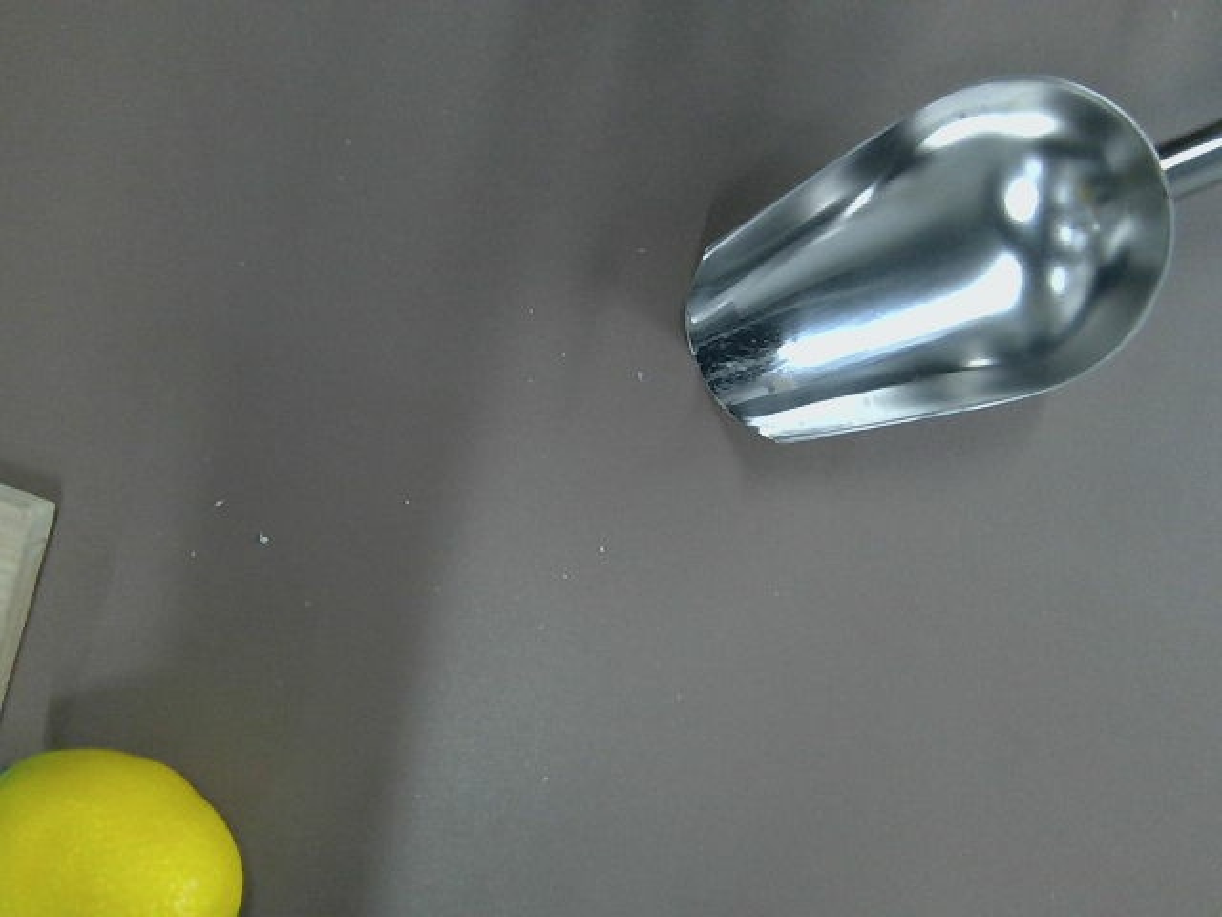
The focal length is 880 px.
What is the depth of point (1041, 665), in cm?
31.8
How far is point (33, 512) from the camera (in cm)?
29.1
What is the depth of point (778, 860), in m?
0.323
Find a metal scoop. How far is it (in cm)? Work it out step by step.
Pixel: (936, 258)
Opposite edges: (891, 124), (1040, 392)
Apparent size = sqrt((1040 - 891)^2 + (392 - 124)^2) = 307 px
Real size ≈ 9.7 cm
Distance from the camera = focal length * real size / apparent size = 880 * 9.7 / 307 = 27.8 cm
